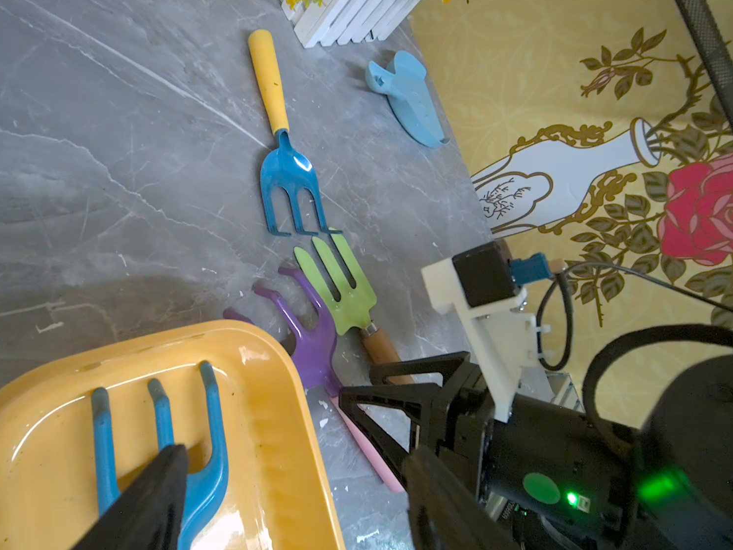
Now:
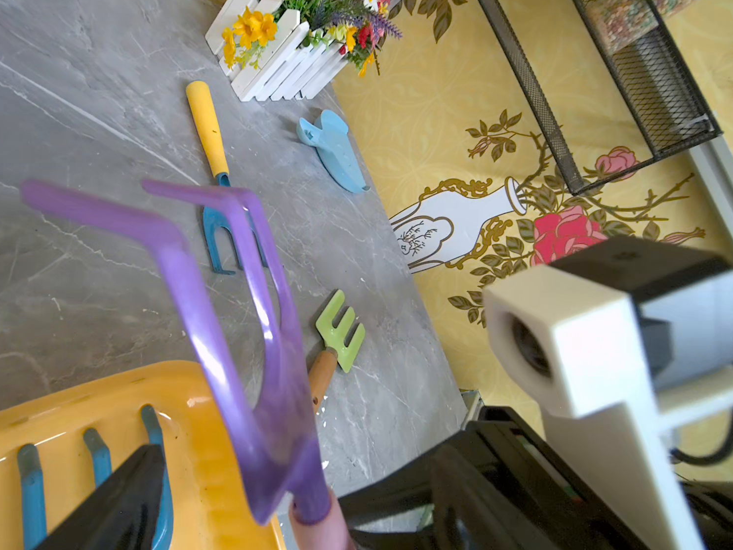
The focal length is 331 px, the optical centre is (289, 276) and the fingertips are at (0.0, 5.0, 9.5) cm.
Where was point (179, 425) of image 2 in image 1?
[235, 382]
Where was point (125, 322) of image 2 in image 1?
[185, 280]
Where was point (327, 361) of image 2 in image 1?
[390, 331]
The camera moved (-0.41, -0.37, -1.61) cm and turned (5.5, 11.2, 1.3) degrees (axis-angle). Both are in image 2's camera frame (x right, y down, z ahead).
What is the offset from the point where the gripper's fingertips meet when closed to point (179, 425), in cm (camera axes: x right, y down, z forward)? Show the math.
Same point in image 1: (235, 382)
Lens distortion: small
Corrected for the turn = (235, 382) rotated by (-5.5, -11.2, -1.3) degrees = (165, 427)
Disparity in x = 165 - 179 = -14 px
Pixels from centre = 165 - 289 = -124 px
Depth = (focal length * move right - pixels from centre * move ahead) / disparity = (331 * (-0.41) - (-124) * (-1.61)) / (-14) = (-135.71 - 199.64) / (-14) = -335.35 / (-14) = 24.0 cm
Right of the camera: about -8.0 cm
Down from the camera: about 10.1 cm
From the fingertips = (right, down, depth) - fingertips = (-8.0, 10.1, 24.0) - (0.0, 5.0, 9.5) = (-8.0, 5.1, 14.5) cm
Is that point where the fingertips would close? no
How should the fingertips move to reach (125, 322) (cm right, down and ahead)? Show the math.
Same point in image 1: (185, 280)
Lens distortion: small
Corrected for the turn = (185, 280) rotated by (-5.5, -11.2, -1.3) degrees = (108, 317)
Disparity in x = 108 - 125 = -17 px
Pixels from centre = 108 - 289 = -181 px
Depth = (focal length * move right - pixels from centre * move ahead) / disparity = (331 * (-0.41) - (-181) * (-1.61)) / (-17) = (-135.71 - 291.41) / (-17) = -427.12 / (-17) = 25.1 cm
Right of the camera: about -12.5 cm
Down from the camera: about 3.2 cm
From the fingertips = (right, down, depth) - fingertips = (-12.5, 3.2, 25.1) - (0.0, 5.0, 9.5) = (-12.5, -1.8, 15.6) cm
Is that point where the fingertips would close? no
